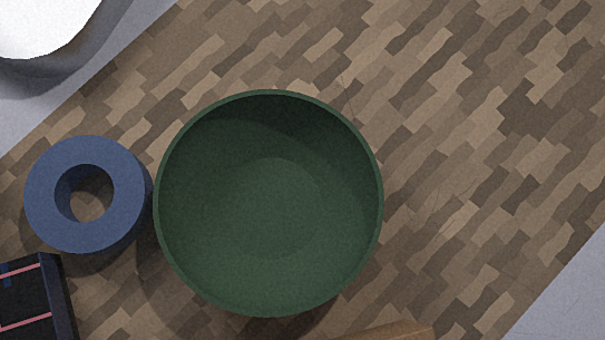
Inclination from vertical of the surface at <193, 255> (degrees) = 45
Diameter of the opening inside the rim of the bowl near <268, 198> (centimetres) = 11.1
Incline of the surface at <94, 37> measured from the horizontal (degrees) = 90
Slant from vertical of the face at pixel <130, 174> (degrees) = 90
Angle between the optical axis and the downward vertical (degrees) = 14
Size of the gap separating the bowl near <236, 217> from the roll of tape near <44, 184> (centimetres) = 1.2
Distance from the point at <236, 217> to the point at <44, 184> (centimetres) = 10.4
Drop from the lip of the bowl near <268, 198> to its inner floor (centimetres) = 2.8
